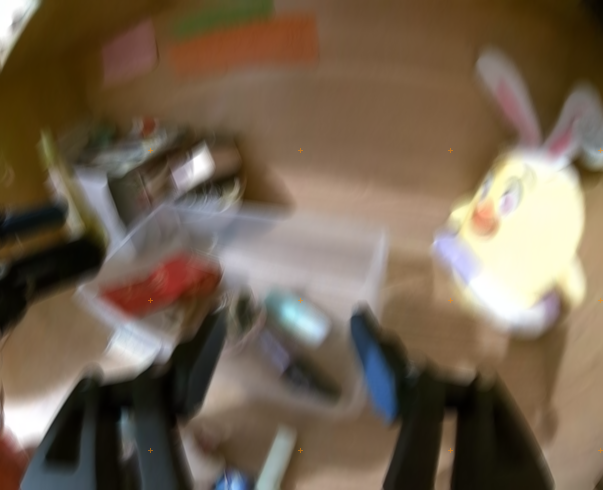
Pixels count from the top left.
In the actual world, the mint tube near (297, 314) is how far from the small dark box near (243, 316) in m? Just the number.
0.049
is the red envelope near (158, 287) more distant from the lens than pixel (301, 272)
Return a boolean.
false
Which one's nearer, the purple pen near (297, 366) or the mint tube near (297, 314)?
purple pen
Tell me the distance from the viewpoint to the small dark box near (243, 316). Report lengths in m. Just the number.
0.209
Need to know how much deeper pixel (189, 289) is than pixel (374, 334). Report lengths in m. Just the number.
0.134
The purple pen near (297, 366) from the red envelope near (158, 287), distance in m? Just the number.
0.146
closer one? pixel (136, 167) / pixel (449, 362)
pixel (449, 362)
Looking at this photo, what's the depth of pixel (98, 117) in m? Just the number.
0.343
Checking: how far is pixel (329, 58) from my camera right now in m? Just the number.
0.232
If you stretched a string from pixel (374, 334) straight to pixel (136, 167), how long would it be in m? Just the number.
0.315
